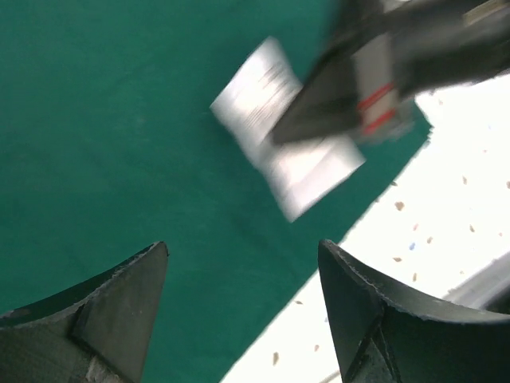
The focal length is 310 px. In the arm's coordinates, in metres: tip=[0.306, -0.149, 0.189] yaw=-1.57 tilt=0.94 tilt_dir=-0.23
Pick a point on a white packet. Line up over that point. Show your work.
White packet: pixel (301, 171)
Spot straight below the gripper: (197, 229)
Error right in the image ~ 0.062 m
Error up in the image ~ 0.047 m
Image right, in the arm's axes = (cos(yaw), sin(yaw)) = (cos(-1.57), sin(-1.57)) = (0.001, -1.000)
Image up, in the arm's axes = (-sin(yaw), cos(yaw)) = (1.000, 0.001)
Move = error right * image right + error up * image up = 0.062 * (0.001, -1.000) + 0.047 * (1.000, 0.001) = (0.047, -0.062) m
Target = tip + move = (0.306, -0.149) + (0.047, -0.062) = (0.353, -0.211) m
Length of the move = sqrt(0.047**2 + (-0.062)**2) = 0.078 m
Lined up already (within 0.02 m)? 0.078 >= 0.02, so no
